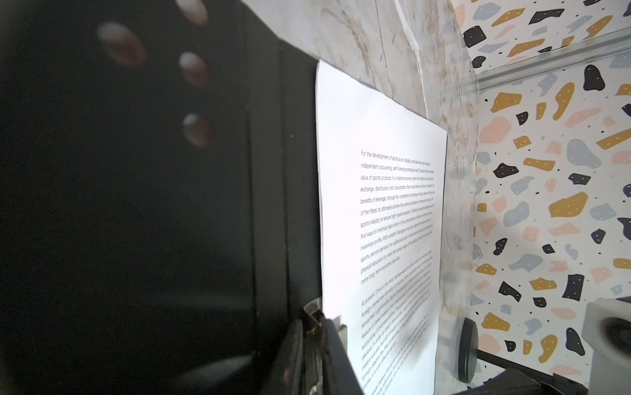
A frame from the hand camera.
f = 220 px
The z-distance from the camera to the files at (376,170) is 14.3 cm.
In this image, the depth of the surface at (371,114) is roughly 13.5 cm.
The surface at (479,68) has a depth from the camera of 49.9 cm.
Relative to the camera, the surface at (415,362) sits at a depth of 22.1 cm.
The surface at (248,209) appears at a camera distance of 7.5 cm.
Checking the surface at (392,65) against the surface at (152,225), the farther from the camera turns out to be the surface at (392,65).
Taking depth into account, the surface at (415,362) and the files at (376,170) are 19.5 cm apart.
